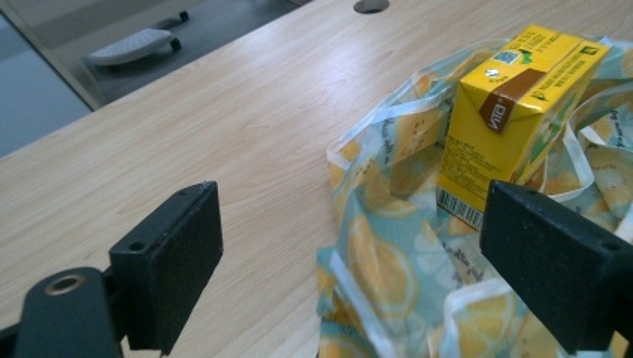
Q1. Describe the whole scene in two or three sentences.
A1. A light wood-grain desk holds a crumpled, open bag printed with citrus fruit, and a boxed drink stands inside it on the right. Two black gripper fingers reach in from the lower left and lower right. Beyond the desk, the floor and part of what looks like a chair base can be seen at the upper left.

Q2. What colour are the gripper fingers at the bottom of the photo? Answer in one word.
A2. Black

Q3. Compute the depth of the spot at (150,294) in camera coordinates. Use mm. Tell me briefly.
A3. From the lens, the spot at (150,294) is about 62 mm away.

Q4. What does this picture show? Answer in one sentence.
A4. A drink carton stands in an open, fruit-patterned bag on a wooden-looking desk, with dark gripper fingers in the foreground.

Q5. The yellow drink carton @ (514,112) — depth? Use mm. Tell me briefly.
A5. The estimated depth of the yellow drink carton @ (514,112) from the camera is 148 mm.

